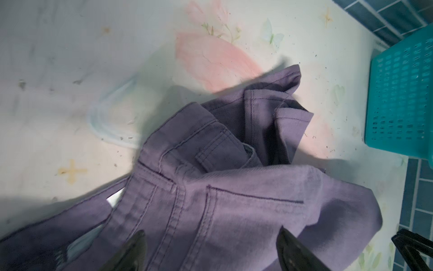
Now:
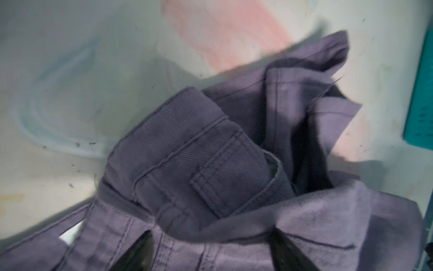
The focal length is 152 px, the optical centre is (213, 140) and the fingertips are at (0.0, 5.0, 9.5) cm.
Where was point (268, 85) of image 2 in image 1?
[245, 100]
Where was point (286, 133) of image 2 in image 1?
[258, 132]
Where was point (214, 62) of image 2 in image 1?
[209, 87]
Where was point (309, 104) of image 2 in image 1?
[273, 113]
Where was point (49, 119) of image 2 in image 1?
[106, 122]
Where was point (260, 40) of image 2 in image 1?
[240, 72]
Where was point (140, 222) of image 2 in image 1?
[161, 190]
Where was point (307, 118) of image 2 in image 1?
[273, 122]
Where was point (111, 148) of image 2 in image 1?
[143, 140]
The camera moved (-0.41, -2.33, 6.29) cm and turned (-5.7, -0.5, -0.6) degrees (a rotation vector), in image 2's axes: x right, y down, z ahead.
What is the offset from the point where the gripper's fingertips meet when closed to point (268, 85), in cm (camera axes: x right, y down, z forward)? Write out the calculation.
Match in image 1: (245, 100)
Lens distortion: small
Corrected for the turn = (245, 100) rotated by (5.7, 0.5, 0.6) degrees = (248, 84)
Disparity in x = 248 - 268 = -20 px
Pixels from centre = 248 - 213 = 35 px
Depth = (focal length * move right - pixels from centre * move ahead) / disparity = (152 * (-0.41) - 35 * 6.29) / (-20) = (-62.32 - 220.15) / (-20) = -282.47 / (-20) = 14.1 cm
Right of the camera: about 5.2 cm
Down from the camera: about -4.8 cm
From the fingertips = (right, down, depth) - fingertips = (5.2, -4.8, 14.1) - (0.0, 5.0, 9.5) = (5.2, -9.8, 4.6) cm
Between the fingers? no
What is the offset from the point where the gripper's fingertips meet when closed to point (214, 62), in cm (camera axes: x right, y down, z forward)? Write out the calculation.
Match in image 1: (209, 87)
Lens distortion: small
Corrected for the turn = (209, 87) rotated by (5.7, 0.5, 0.6) degrees = (211, 69)
Disparity in y = 69 - 62 = 7 px, too small to triangulate
Depth by eye: about 13.8 cm
Right of the camera: about 0.1 cm
Down from the camera: about -6.6 cm
From the fingertips = (right, down, depth) - fingertips = (0.1, -6.6, 13.8) - (0.0, 5.0, 9.5) = (0.1, -11.6, 4.3) cm
Between the fingers? no
